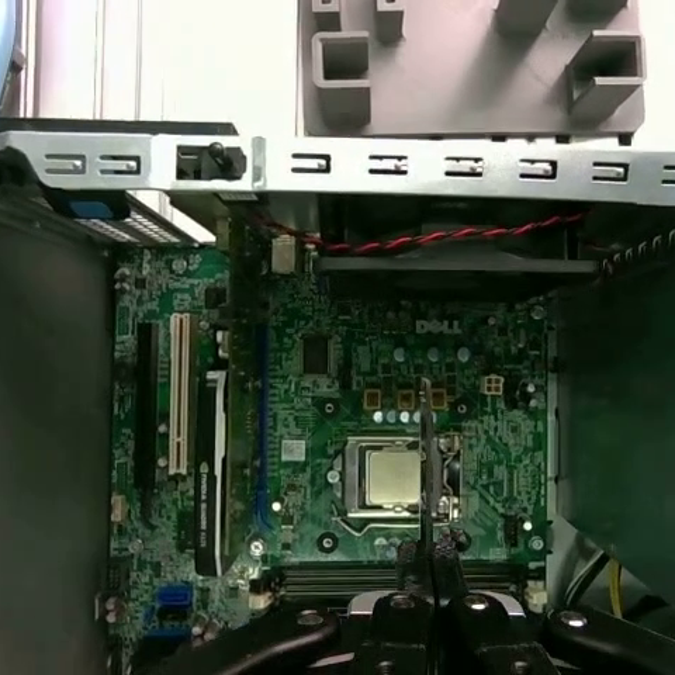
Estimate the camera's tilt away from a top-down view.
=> Approximately 4 deg
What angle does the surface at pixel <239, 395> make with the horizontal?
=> Approximately 86 deg
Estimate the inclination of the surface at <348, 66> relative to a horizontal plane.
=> Approximately 74 deg
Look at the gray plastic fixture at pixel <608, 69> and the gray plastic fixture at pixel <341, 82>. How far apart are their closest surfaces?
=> Approximately 115mm
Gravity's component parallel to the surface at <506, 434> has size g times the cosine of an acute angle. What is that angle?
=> Approximately 89 deg
